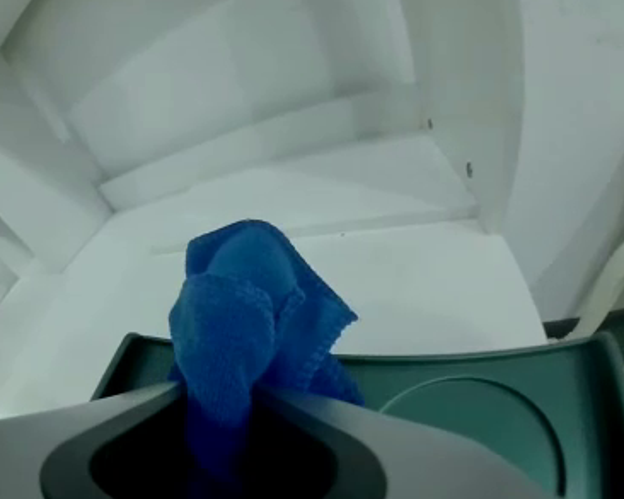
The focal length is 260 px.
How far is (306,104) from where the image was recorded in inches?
15.26

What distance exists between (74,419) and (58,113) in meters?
0.701

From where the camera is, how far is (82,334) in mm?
236

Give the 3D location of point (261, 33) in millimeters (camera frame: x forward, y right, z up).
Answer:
(318, -51, 322)

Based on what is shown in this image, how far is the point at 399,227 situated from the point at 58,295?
1.815 feet

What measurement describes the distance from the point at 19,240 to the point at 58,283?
0.323 meters

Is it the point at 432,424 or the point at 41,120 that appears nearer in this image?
the point at 432,424

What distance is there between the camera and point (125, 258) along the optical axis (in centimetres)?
34.4

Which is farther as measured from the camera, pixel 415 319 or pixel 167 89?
pixel 167 89

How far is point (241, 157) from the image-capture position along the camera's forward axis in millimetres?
428

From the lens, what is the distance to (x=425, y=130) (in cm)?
36.4

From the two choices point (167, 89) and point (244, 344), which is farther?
point (167, 89)

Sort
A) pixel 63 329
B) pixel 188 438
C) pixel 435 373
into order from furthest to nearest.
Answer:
1. pixel 63 329
2. pixel 435 373
3. pixel 188 438

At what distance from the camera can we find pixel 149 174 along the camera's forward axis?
45.4 centimetres

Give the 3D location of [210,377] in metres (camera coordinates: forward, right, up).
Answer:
(0.076, -0.032, -0.044)

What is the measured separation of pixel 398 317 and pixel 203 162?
1.356 ft

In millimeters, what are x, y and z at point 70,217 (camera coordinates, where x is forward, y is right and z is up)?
(403, -523, 81)

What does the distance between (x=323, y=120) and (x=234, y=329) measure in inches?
14.99

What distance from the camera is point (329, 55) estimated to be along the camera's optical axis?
34.1cm

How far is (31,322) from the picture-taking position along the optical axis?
0.896 feet

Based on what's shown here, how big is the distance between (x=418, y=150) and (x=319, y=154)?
14.2 centimetres

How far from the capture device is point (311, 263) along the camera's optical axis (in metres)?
0.256

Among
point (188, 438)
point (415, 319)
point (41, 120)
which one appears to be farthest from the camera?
point (41, 120)
